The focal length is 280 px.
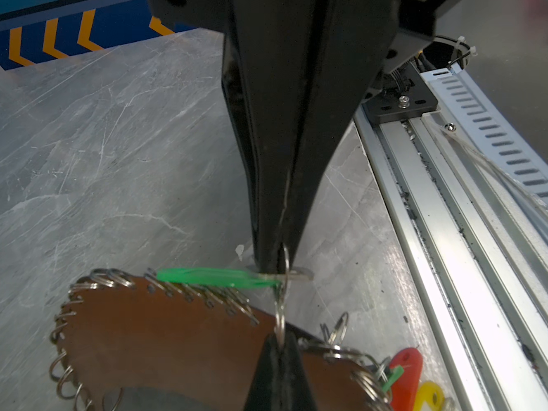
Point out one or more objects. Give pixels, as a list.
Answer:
- green key (215, 276)

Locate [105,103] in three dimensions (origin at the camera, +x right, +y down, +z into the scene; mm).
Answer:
(-246, -140, 406)

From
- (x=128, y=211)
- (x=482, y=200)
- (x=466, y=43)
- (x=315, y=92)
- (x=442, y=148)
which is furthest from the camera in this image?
(x=466, y=43)

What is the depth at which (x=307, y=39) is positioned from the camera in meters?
0.070

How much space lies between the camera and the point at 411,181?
238 mm

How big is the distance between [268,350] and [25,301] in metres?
0.252

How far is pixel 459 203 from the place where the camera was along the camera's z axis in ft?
0.710

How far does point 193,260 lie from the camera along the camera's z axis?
0.229 metres

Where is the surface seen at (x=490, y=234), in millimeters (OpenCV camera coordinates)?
(157, 19, 198)

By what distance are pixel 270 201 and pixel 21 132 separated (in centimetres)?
49.0

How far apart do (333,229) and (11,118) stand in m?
0.515

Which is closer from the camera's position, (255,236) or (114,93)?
(255,236)

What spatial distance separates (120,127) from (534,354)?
0.439m

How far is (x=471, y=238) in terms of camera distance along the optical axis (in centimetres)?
20.0

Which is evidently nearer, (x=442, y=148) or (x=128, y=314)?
(x=128, y=314)

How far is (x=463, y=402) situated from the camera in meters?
0.152

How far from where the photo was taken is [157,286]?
0.371ft

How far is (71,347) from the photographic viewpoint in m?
0.144
